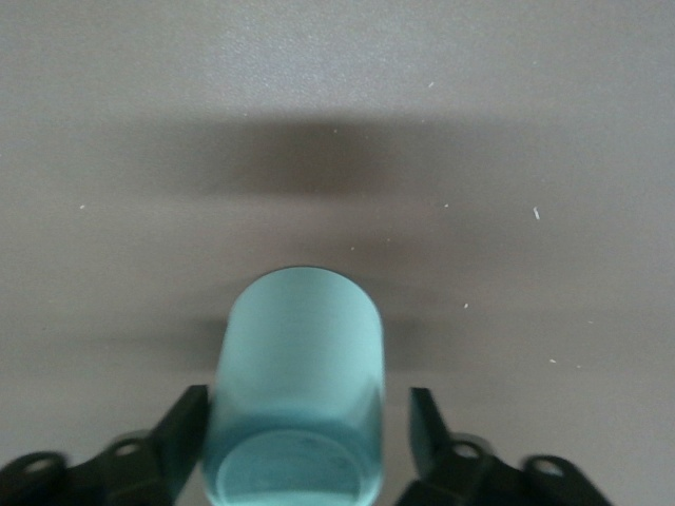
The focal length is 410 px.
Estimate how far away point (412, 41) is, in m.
0.154
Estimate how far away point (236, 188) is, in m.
0.173
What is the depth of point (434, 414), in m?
0.130
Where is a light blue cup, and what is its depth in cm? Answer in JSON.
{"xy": [293, 434], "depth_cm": 11.3}
